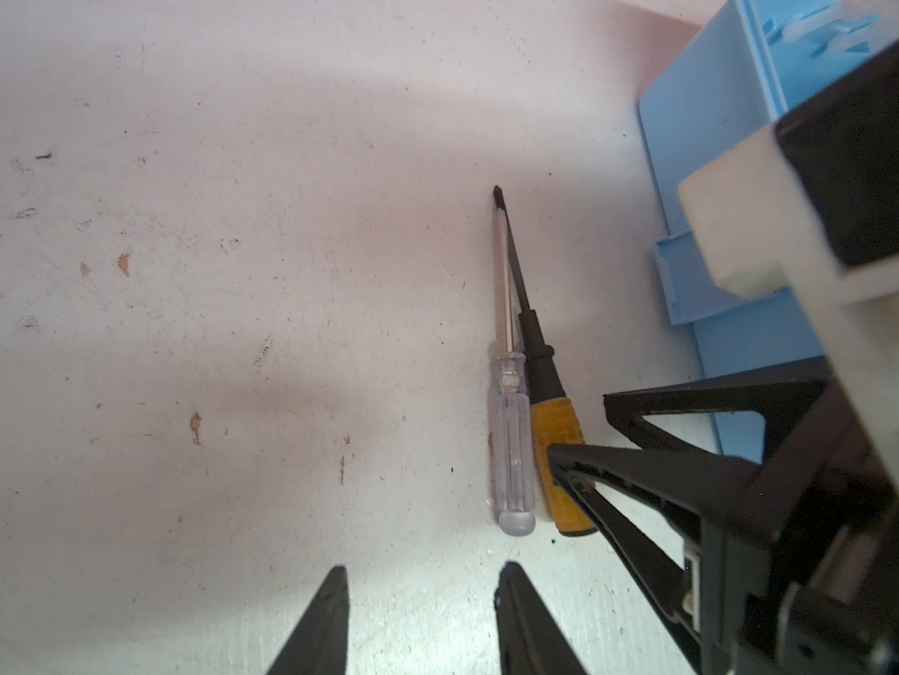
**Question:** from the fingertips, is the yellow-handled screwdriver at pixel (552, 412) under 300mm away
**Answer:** yes

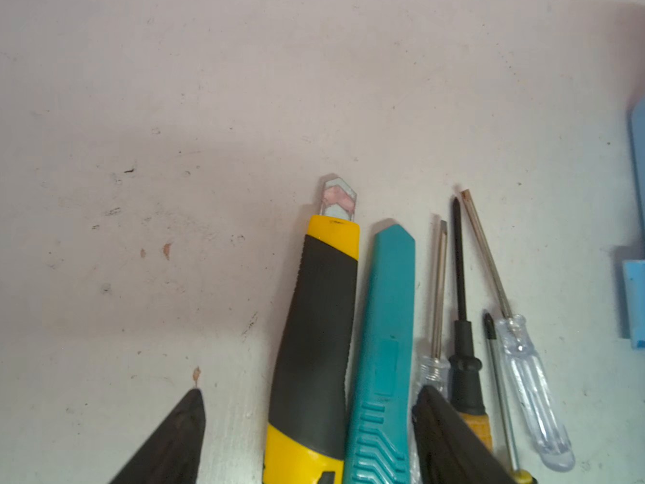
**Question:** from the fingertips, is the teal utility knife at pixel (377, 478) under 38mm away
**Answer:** no

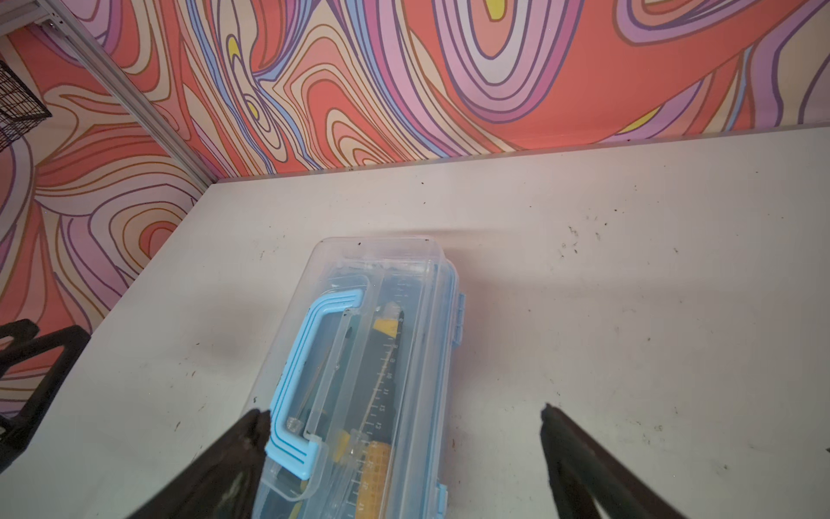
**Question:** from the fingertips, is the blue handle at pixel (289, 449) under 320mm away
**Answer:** yes

